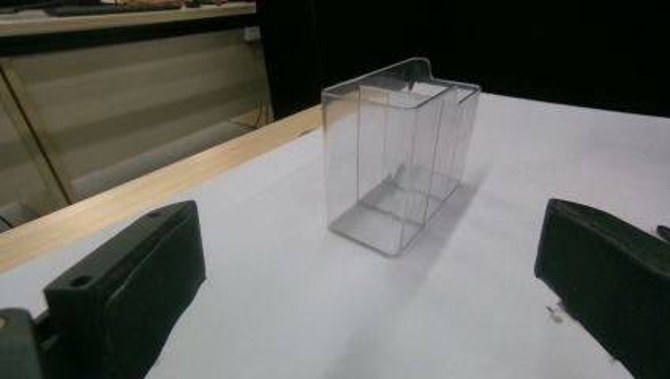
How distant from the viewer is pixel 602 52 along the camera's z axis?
2.770 ft

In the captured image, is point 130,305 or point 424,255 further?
point 424,255

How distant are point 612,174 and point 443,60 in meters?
0.915

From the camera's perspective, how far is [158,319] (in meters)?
0.069

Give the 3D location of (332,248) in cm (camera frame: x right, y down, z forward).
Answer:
(-0.2, 4.0, 23.5)

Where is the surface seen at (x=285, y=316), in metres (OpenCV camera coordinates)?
(-0.028, 0.070, 0.188)

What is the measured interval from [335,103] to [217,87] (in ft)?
5.239

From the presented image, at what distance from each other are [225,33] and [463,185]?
1584 mm

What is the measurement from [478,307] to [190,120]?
5.245 feet

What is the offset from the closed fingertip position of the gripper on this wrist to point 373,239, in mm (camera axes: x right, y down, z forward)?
(16, 25, 115)

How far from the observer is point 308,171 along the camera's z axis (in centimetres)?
33.0

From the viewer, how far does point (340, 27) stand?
133.0 cm

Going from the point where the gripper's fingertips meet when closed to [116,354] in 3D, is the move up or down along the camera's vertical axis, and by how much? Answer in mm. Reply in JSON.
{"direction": "down", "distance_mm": 20}

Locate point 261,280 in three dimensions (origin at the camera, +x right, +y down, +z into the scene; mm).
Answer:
(-46, 56, 211)

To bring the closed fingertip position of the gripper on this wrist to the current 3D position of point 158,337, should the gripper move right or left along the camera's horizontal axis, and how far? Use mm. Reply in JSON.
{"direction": "left", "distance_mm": 45}

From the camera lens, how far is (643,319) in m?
0.055

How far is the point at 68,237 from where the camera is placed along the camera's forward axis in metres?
0.275

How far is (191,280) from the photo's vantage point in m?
0.081

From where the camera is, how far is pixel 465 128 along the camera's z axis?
0.852 ft

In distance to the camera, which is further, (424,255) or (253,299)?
(424,255)

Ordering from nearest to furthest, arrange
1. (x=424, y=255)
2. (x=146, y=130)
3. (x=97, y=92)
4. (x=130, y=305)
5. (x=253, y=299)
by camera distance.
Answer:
(x=130, y=305) → (x=253, y=299) → (x=424, y=255) → (x=97, y=92) → (x=146, y=130)

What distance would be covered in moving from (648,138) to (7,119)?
149.9cm

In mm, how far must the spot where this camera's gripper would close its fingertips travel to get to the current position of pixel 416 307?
104

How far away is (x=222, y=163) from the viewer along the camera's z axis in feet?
1.274

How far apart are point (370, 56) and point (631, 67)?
78.0 cm

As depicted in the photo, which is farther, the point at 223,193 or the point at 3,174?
the point at 3,174

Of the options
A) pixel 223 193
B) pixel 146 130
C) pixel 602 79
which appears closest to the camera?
pixel 223 193
